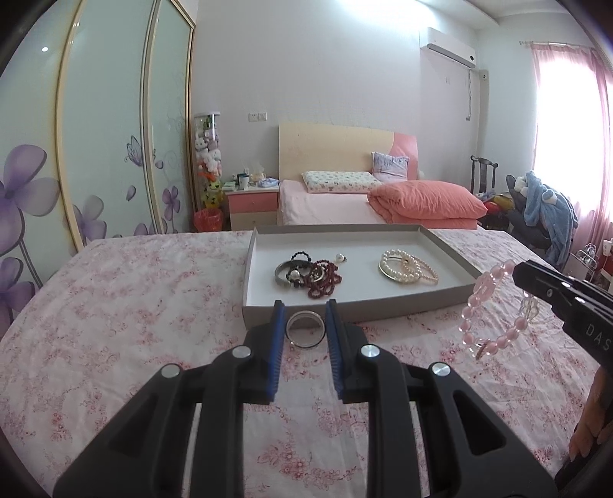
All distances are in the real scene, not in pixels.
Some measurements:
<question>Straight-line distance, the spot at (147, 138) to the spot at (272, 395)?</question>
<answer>About 164.0 centimetres</answer>
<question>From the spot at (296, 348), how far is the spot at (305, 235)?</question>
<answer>About 22.9 centimetres</answer>
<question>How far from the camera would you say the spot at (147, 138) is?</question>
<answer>About 112.8 centimetres</answer>
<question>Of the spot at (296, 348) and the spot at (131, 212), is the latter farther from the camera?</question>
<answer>Yes</answer>
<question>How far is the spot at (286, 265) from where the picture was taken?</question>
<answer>About 33.8 centimetres</answer>
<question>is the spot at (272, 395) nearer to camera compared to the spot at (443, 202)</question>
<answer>Yes</answer>
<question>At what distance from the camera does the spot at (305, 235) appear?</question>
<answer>About 41.1 centimetres</answer>
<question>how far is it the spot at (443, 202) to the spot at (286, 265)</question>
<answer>About 121.7 centimetres</answer>
